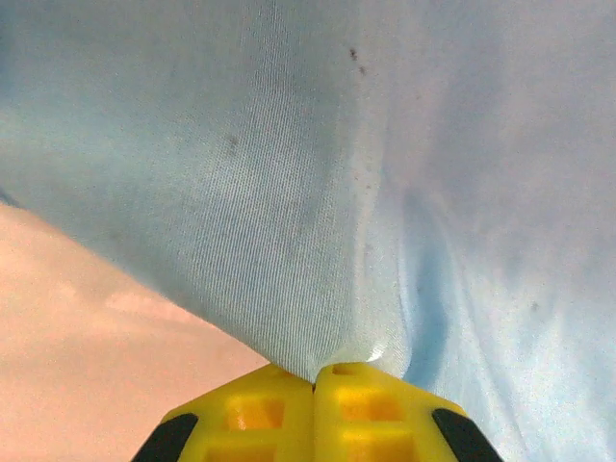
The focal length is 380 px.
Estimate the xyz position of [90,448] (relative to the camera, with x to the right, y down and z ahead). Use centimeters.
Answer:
(-7.9, 7.9, 13.6)

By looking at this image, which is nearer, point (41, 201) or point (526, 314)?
point (41, 201)

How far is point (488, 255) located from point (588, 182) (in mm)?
50

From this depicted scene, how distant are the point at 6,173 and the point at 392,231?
0.368ft

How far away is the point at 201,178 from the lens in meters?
0.097

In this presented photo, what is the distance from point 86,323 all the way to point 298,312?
0.081 m

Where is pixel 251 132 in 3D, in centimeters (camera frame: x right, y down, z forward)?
(-1.6, -2.7, 10.4)

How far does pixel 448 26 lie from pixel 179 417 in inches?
5.08

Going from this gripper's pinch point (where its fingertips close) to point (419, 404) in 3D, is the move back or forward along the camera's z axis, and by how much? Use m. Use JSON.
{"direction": "back", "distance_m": 0.028}

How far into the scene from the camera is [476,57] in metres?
0.124

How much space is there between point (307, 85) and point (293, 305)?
0.063 meters

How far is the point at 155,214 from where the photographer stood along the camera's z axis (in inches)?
3.70

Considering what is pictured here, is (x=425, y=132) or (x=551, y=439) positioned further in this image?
(x=551, y=439)

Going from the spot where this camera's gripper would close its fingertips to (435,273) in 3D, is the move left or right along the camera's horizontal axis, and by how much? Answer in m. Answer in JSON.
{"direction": "right", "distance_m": 0.046}

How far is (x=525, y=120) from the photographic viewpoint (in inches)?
5.33

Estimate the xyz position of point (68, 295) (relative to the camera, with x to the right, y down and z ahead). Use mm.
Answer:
(-75, 20, 117)

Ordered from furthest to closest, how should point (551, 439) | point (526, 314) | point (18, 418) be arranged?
point (551, 439)
point (526, 314)
point (18, 418)

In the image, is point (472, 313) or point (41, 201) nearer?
point (41, 201)

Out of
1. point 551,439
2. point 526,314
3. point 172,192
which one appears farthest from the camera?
point 551,439

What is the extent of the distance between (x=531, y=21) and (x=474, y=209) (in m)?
0.065

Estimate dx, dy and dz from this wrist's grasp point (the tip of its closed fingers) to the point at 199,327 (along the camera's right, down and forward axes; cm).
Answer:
(-3.9, -0.1, 3.8)

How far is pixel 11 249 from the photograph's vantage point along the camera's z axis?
10.9cm

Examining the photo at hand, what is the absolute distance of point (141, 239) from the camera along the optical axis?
0.094 meters

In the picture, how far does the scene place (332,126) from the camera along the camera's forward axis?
0.366 feet

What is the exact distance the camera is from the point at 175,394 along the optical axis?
0.450ft

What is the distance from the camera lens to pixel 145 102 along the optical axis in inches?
3.97

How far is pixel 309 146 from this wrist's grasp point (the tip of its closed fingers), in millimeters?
60
